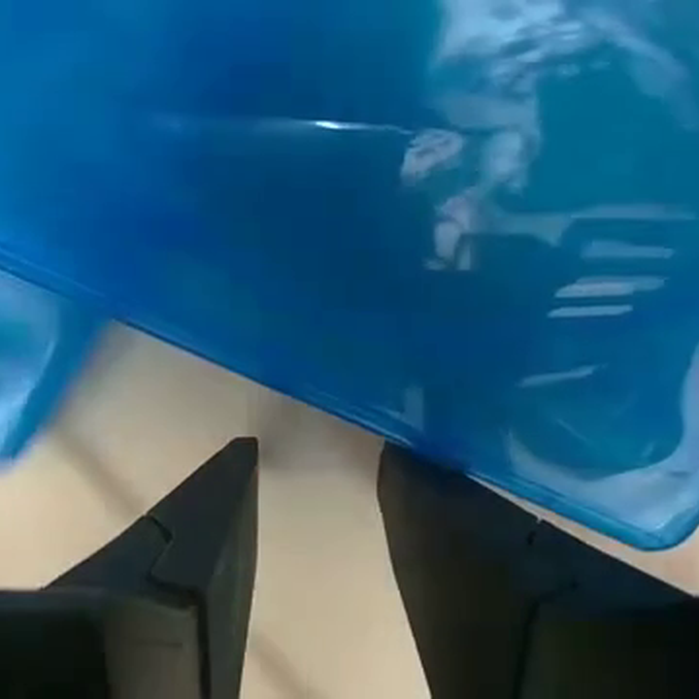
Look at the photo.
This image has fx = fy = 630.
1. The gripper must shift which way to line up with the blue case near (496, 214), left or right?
It's right for the blue case near (496, 214).
